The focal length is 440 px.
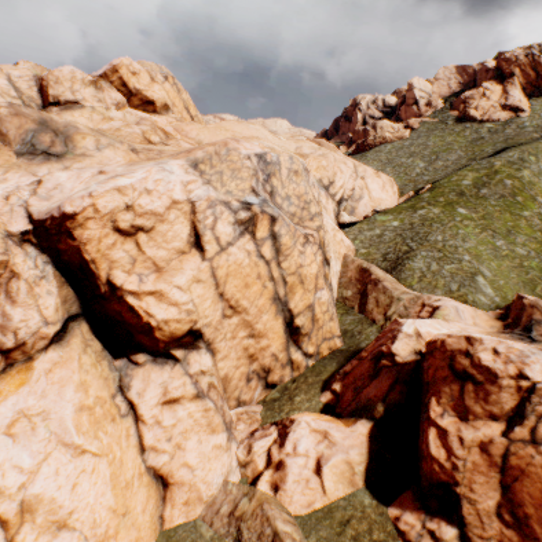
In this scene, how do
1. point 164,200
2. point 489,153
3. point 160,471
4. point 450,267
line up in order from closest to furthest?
point 160,471 → point 164,200 → point 450,267 → point 489,153

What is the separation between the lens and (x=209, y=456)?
21.9 metres

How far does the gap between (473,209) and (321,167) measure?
670 inches

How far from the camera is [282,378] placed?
2933 cm

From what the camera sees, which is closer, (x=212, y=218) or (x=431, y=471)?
(x=431, y=471)

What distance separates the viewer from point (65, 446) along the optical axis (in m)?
18.7

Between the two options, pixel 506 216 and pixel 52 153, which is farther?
pixel 506 216

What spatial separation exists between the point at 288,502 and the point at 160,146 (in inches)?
1034

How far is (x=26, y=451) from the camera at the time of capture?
702 inches

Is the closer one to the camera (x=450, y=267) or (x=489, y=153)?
(x=450, y=267)

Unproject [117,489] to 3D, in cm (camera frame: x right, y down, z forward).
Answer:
(-635, 894, 1937)

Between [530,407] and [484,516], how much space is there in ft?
14.8

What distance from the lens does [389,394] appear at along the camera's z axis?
77.9 feet

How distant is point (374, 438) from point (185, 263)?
43.1 ft

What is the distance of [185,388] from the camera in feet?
74.8

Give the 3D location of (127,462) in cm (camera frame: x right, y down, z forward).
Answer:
(-635, 839, 2055)

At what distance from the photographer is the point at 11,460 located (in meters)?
17.5

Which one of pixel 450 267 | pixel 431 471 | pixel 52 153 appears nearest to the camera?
pixel 431 471

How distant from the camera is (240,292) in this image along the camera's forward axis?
996 inches

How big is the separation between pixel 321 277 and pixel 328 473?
505 inches

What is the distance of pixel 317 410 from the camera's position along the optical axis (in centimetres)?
2635

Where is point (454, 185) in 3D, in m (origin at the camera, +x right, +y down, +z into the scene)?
(22.04, -10.44, 51.60)

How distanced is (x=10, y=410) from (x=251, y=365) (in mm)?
12594
